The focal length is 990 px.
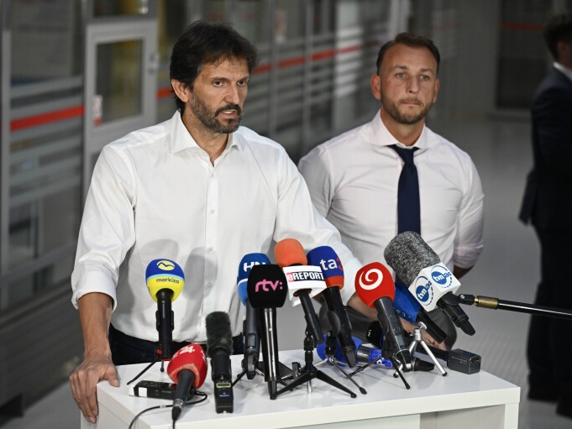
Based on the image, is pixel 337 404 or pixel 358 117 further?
pixel 358 117

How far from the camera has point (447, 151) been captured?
349cm

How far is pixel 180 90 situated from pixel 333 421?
42.1 inches

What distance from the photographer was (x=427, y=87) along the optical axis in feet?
10.7

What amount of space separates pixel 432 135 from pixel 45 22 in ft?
11.7

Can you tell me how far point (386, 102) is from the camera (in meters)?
3.33

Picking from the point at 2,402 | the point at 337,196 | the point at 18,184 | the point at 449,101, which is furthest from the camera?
the point at 449,101

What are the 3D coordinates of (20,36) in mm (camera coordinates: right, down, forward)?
(-1586, -1064, 5932)

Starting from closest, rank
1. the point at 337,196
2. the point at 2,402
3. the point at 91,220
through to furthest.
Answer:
the point at 91,220 < the point at 337,196 < the point at 2,402

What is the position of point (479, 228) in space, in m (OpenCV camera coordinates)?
(0.71, 0.05, 3.62)

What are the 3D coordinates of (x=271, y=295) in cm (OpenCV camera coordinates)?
(-3, 18, 215)

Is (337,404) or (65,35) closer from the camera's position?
(337,404)

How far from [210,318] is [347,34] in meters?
11.1

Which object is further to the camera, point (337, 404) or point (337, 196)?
point (337, 196)

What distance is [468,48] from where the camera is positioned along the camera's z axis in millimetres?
16995

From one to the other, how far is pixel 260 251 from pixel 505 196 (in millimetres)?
7724

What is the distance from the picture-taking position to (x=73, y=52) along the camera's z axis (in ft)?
22.0

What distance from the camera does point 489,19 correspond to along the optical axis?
16791 mm

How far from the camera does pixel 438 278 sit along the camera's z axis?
7.68 ft

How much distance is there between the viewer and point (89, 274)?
2.44m

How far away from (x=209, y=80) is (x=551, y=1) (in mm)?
14859

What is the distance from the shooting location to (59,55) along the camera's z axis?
21.3 ft

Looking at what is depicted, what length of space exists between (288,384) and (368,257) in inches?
47.1
